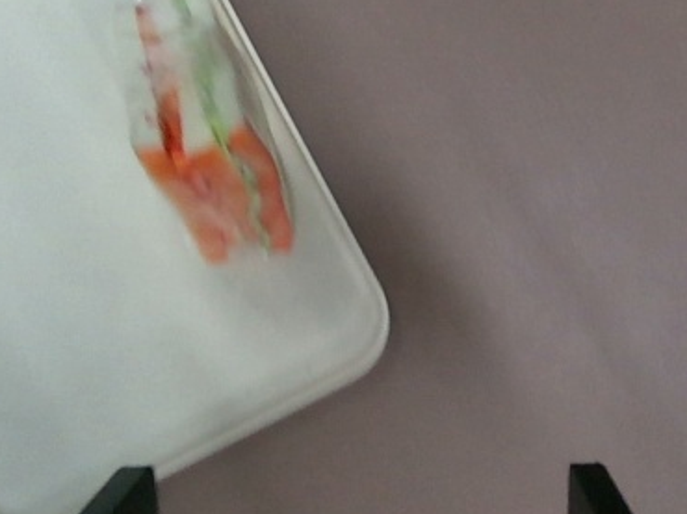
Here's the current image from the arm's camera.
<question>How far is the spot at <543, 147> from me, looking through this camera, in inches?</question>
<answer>About 14.3 in.</answer>
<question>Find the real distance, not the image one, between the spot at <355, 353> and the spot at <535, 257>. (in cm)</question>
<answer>About 10.8 cm.</answer>
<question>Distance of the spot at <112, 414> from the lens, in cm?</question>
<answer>About 40.3 cm.</answer>
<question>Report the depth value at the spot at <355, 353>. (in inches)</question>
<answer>About 15.0 in.</answer>
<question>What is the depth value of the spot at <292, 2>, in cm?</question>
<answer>About 37.8 cm.</answer>
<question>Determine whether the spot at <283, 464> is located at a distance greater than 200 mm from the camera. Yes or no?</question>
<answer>Yes.</answer>
